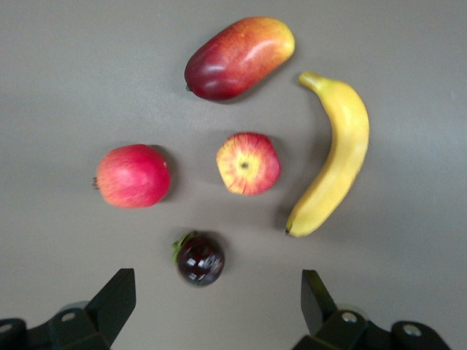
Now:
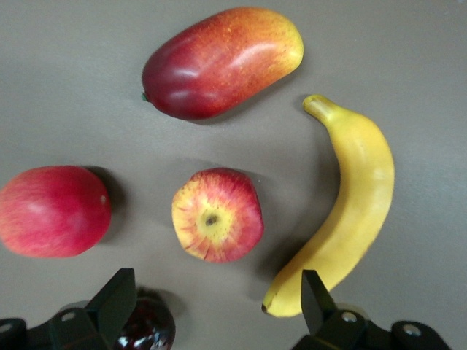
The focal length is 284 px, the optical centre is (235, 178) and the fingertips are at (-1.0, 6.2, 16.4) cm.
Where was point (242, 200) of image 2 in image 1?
[264, 149]
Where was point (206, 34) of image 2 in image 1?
[228, 40]
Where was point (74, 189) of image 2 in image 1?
[148, 157]
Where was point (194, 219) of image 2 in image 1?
[233, 166]
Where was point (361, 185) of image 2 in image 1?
[345, 133]
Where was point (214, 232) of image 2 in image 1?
[247, 173]
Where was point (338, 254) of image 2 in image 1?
[336, 183]
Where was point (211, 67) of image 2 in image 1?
[233, 62]
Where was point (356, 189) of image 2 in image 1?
[342, 136]
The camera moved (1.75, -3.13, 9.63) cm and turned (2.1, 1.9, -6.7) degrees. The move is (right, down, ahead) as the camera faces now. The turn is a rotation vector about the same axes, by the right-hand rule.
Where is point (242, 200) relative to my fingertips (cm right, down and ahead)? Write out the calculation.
In image 1: (264, 149)
Lens distortion: small
With the camera's turn undone = (264, 149) rotated by (-2.1, -1.9, 6.7) degrees = (257, 163)
Disparity in y = 163 - 200 = -37 px
Pixels from centre = 163 - 178 = -15 px
Depth = (focal length × move down - pixels from centre × move ahead) / disparity = (284 × (-3.13) - (-15) × 9.63) / (-37) = (-888.92 - (-144.45)) / (-37) = -744.47 / (-37) = 20.1 cm
Right of the camera = (x - centre x) × depth / focal length = (242 - 235) × 20.1 / 284 = 0.5 cm
Down from the camera = (y - centre y) × depth / focal length = (200 - 178) × 20.1 / 284 = 1.6 cm
Offset = (right, down, depth) - fingertips = (0.5, 1.6, 20.1) - (-1.0, 6.2, 16.4) = (1.5, -4.6, 3.7) cm
Would closing now pinch that exact spot? no
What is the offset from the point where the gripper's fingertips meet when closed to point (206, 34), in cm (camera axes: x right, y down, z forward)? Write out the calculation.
In image 1: (228, 40)
Lens distortion: small
With the camera's turn undone = (228, 40) rotated by (-2.1, -1.9, 6.7) degrees = (234, 52)
Disparity in x = 234 - 206 = 28 px
Pixels from centre = 234 - 235 = -1 px
Depth = (focal length × move right - pixels from centre × move ahead) / disparity = (284 × 1.75 - (-1) × 9.63) / 28 = (497 - (-9.63)) / 28 = 506.63 / 28 = 18.1 cm
Right of the camera = (x - centre x) × depth / focal length = (206 - 235) × 18.1 / 284 = -1.8 cm
Down from the camera = (y - centre y) × depth / focal length = (34 - 178) × 18.1 / 284 = -9.2 cm
Offset = (right, down, depth) - fingertips = (-1.8, -9.2, 18.1) - (-1.0, 6.2, 16.4) = (-0.8, -15.4, 1.7) cm
Would closing now pinch that exact spot? no
